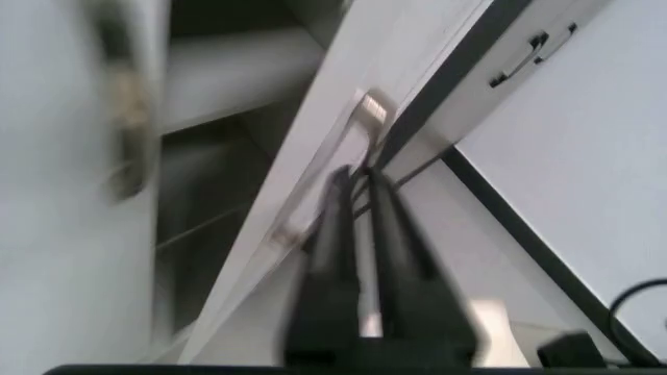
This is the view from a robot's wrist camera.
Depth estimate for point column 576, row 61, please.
80.0 cm.

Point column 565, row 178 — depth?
88.4 cm.

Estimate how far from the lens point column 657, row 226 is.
78.8 cm.

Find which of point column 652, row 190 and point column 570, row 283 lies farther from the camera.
Point column 570, row 283.

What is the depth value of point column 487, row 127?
98.9 cm.

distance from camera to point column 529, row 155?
93.2 cm.

